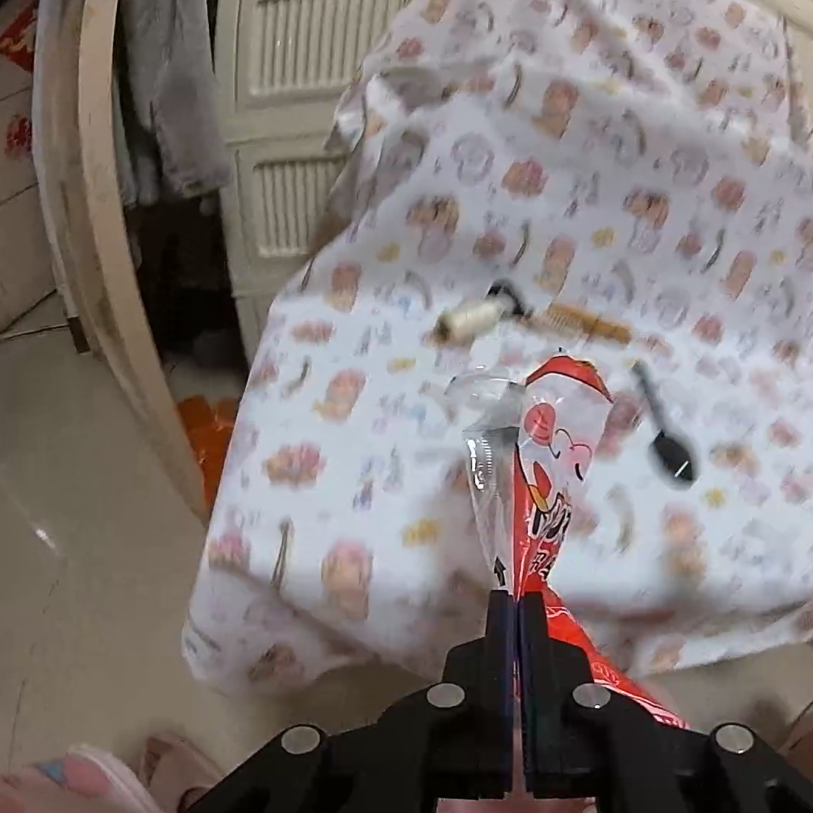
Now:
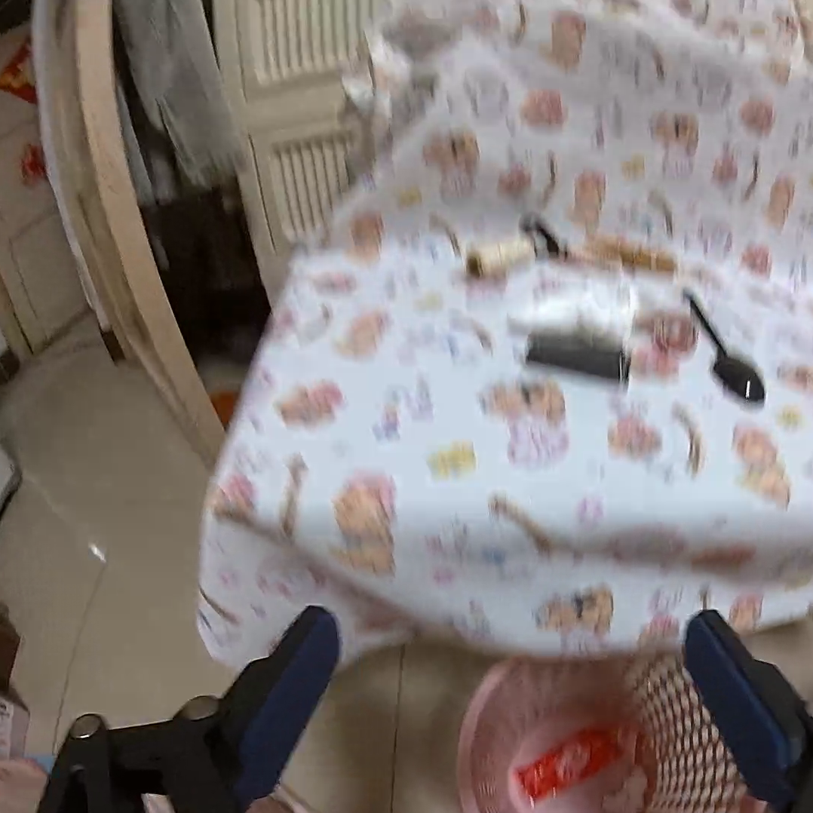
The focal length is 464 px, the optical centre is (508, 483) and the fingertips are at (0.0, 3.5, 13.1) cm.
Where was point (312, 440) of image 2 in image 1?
[297, 502]
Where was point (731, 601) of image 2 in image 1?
[653, 648]
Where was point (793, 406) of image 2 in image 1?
[721, 486]
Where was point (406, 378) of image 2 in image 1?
[379, 446]
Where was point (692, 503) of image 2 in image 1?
[617, 579]
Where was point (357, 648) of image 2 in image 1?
[321, 669]
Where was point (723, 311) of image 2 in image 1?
[669, 385]
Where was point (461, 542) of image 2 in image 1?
[425, 601]
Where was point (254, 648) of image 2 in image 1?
[236, 671]
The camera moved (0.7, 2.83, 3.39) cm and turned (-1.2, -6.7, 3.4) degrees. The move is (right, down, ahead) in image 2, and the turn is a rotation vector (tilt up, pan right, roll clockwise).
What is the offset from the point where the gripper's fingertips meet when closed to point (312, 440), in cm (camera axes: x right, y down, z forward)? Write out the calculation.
Match in image 1: (297, 502)
Lens distortion: too large to triangulate
Depth ≈ 18.3 cm
Right of the camera ≈ -8.2 cm
Down from the camera ≈ -1.8 cm
From the fingertips = (right, down, depth) - fingertips = (-8.2, -1.8, 18.3) - (0.0, 3.5, 13.1) = (-8.2, -5.3, 5.2) cm
Between the fingers? no
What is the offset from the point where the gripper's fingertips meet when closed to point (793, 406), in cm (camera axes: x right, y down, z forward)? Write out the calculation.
Match in image 1: (721, 486)
Lens distortion: too large to triangulate
Depth ≈ 20.8 cm
Right of the camera ≈ 15.0 cm
Down from the camera ≈ -4.1 cm
From the fingertips = (right, down, depth) - fingertips = (15.0, -4.1, 20.8) - (0.0, 3.5, 13.1) = (15.0, -7.6, 7.7) cm
Between the fingers? no
